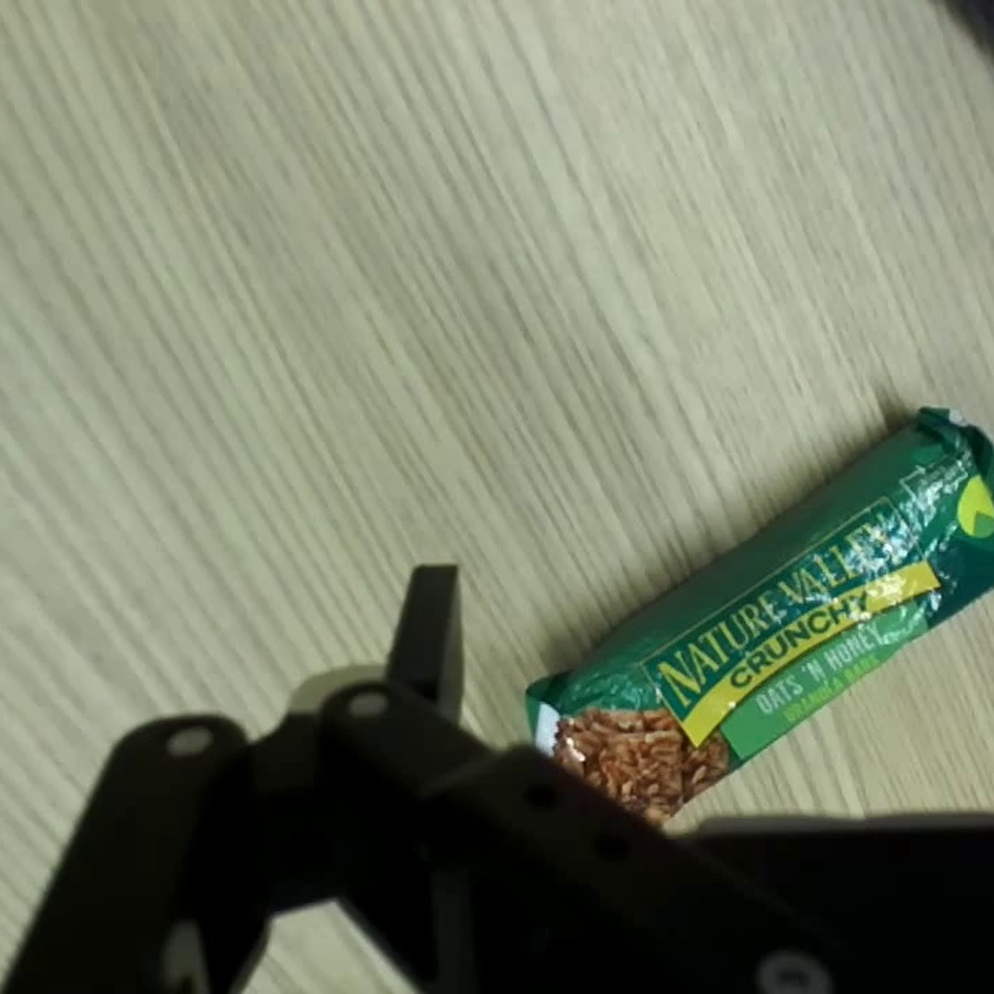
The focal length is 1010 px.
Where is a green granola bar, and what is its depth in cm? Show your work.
Pixel: (782, 621)
Endpoints: (734, 550), (836, 694)
Size in pixels = √((836 - 734)² + (694 - 550)²) = 176 px
Physical size ≈ 4.0 cm
Depth = focal length × physical size / size in pixels = 1010 × 4.0 / 176 = 23.0 cm
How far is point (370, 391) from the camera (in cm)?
21.5
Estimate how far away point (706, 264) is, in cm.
22.1
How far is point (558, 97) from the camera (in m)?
0.205
